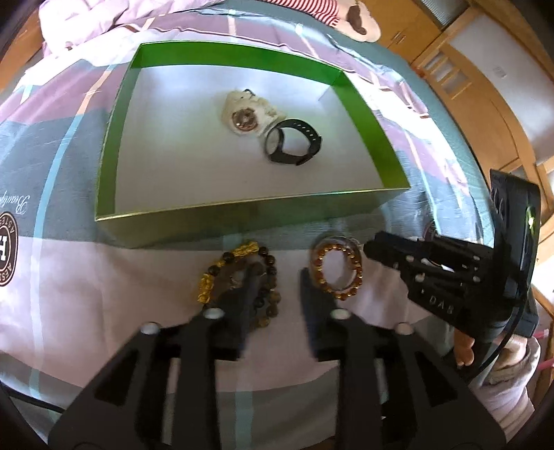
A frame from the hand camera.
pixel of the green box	(242,204)
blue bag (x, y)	not visible
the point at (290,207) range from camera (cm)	14.8
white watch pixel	(248,115)
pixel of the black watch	(293,145)
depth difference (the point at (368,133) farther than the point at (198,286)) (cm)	8.0
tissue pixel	not visible
